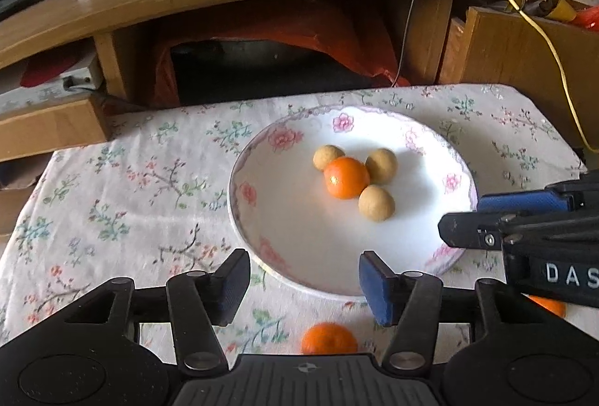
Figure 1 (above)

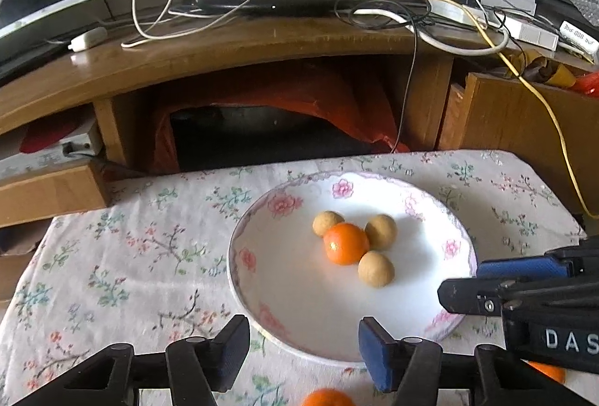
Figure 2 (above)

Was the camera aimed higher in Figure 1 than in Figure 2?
No

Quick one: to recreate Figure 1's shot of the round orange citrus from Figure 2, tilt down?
Yes

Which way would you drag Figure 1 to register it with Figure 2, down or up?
Down

